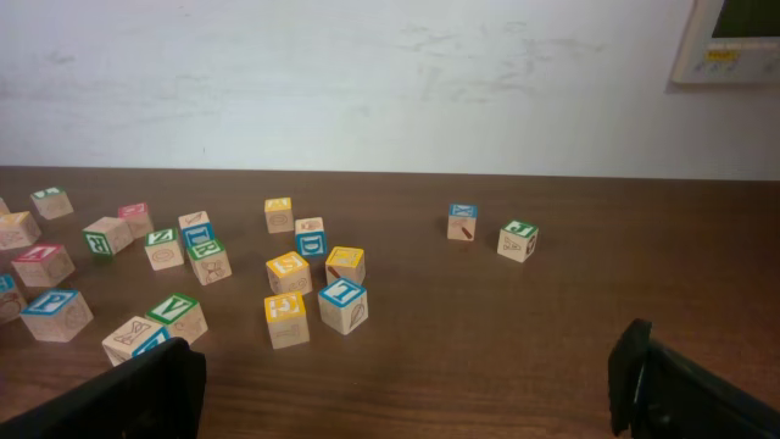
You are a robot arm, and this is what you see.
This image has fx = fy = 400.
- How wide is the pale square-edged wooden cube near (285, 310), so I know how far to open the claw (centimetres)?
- About 3 centimetres.
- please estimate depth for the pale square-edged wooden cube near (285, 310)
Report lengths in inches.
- Maybe 12 inches.
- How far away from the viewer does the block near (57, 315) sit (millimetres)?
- The block near (57, 315) sits about 318 millimetres away.
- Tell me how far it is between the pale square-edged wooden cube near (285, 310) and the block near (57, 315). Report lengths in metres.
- 0.19 metres
